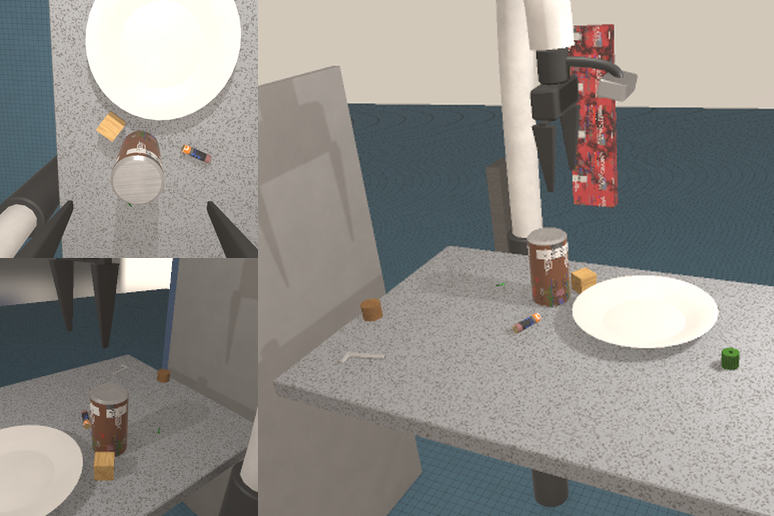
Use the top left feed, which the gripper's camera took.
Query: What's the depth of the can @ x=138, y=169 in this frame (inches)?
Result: 9.8 inches.
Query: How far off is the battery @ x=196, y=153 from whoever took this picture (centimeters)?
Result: 35.0 centimeters.
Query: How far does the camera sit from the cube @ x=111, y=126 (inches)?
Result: 13.1 inches.
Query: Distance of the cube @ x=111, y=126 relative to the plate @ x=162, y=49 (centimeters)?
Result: 14.3 centimeters.
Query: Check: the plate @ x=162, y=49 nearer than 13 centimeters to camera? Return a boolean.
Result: False
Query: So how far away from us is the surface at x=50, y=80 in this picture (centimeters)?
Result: 107.8 centimeters.
